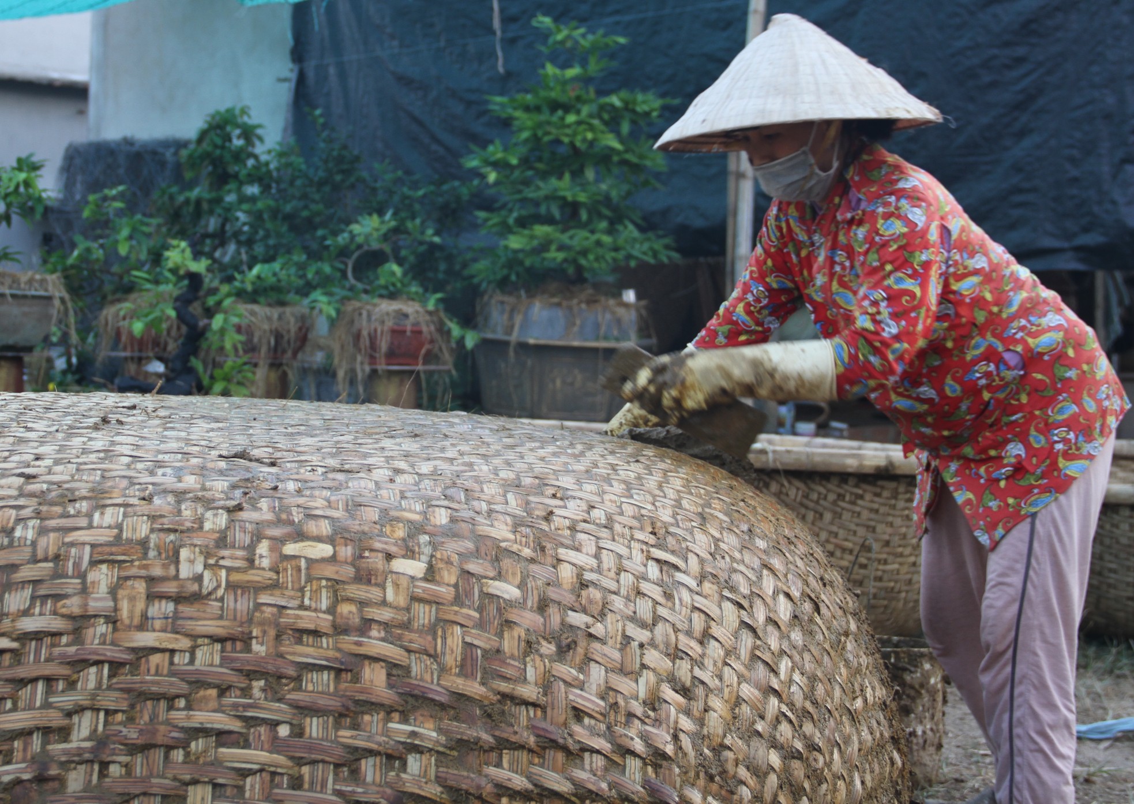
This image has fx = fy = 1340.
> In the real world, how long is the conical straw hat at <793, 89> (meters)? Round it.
0.41 m
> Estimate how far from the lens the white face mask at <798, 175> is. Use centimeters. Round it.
198 cm
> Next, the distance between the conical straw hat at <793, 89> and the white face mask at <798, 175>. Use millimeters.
126 mm
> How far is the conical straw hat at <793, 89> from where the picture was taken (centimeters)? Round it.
194 cm
